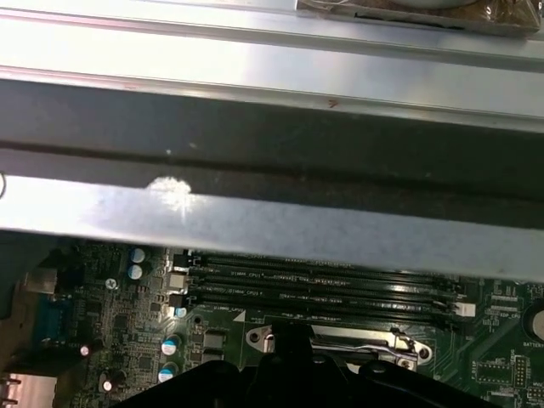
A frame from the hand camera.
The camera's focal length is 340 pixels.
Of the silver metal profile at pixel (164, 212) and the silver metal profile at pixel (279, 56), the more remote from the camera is the silver metal profile at pixel (279, 56).
